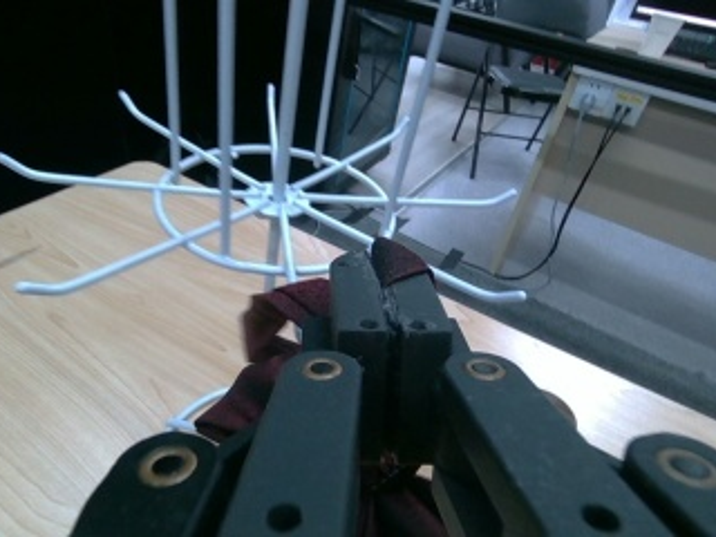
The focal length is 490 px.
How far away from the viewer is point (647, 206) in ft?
4.193

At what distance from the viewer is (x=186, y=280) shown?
45.6 cm

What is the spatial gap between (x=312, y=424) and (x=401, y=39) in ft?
7.215

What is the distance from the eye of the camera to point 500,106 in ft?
8.468

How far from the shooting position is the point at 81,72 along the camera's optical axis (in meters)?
1.075

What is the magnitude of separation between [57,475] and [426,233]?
1.552 metres

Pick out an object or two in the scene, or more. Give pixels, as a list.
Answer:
- dark red cloth [276, 321]

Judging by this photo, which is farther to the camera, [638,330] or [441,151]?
[441,151]

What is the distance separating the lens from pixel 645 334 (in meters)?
1.478

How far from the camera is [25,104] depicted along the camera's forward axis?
1.000 meters

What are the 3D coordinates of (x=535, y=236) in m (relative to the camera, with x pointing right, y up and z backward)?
(0.629, 0.115, -1.754)

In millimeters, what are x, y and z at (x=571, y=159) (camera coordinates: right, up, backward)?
(570, 290, -1325)

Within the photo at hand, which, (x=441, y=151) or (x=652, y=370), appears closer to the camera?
(x=652, y=370)

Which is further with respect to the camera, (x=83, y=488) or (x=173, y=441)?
(x=83, y=488)

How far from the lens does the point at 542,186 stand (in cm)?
140.9

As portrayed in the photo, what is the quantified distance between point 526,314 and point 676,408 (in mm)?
1098

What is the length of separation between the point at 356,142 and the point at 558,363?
171.1cm

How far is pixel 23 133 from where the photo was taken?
1020 mm
